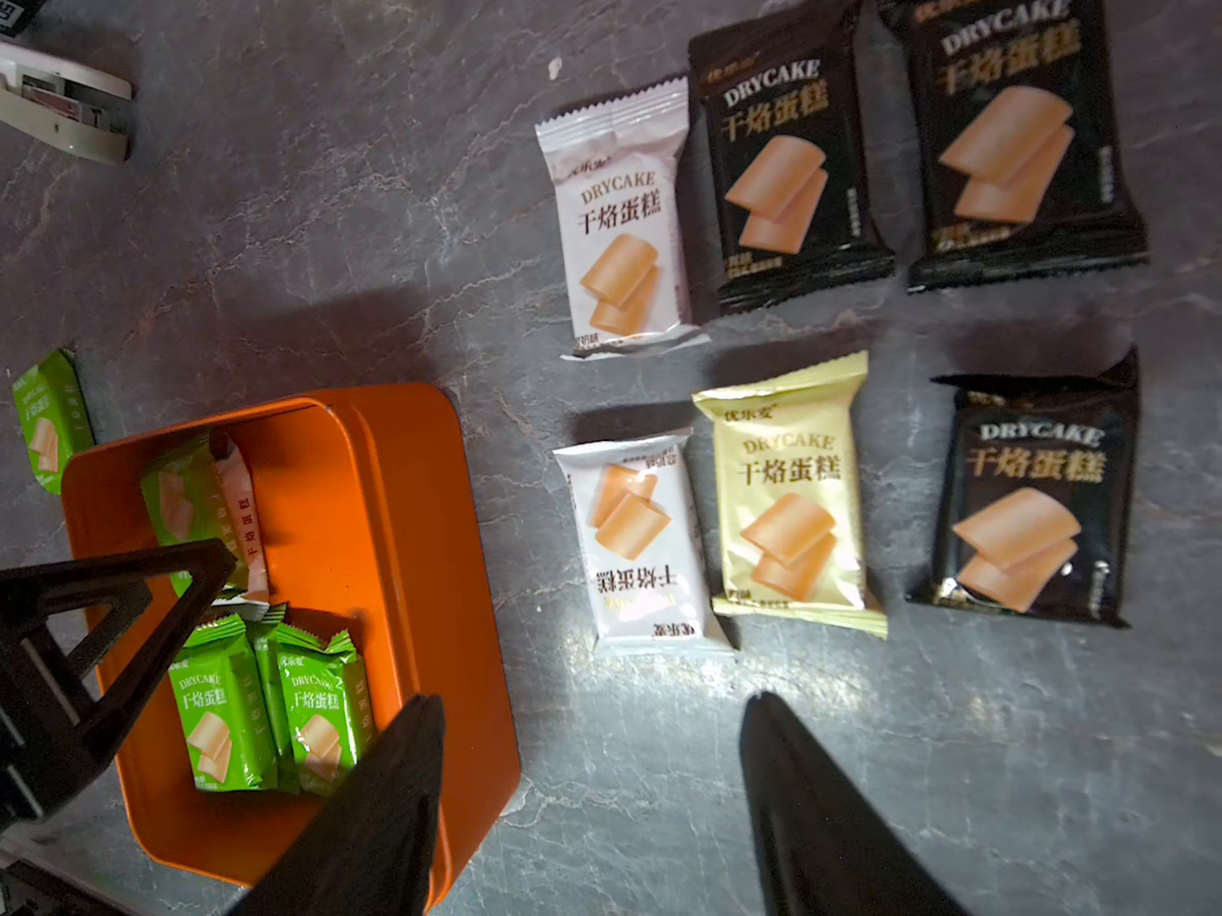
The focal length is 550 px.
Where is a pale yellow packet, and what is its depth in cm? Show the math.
Position in the image: (786, 472)
Edges: (780, 376), (798, 617)
Apparent size = sqrt((798 - 780)^2 + (617 - 376)^2) = 242 px
Physical size: about 7.5 cm
Distance = focal length * physical size / apparent size = 550 * 7.5 / 242 = 17.0 cm
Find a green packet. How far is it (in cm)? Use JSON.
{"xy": [225, 718], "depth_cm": 27.2}
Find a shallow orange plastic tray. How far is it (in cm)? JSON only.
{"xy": [354, 458], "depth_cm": 19.0}
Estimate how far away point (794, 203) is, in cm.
17.0
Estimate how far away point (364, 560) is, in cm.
26.7
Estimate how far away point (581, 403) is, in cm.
22.0
